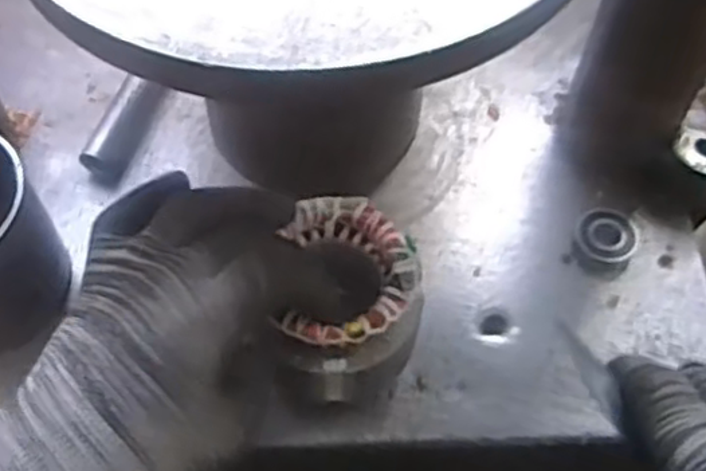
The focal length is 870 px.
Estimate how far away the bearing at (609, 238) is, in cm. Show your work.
Edges: (571, 244), (637, 244)
Actual span: about 3.7 cm
Span in the image = 637 - 571 = 66 px
Depth = focal length * actual span / span in the image = 870 * 3.7 / 66 = 48.8 cm
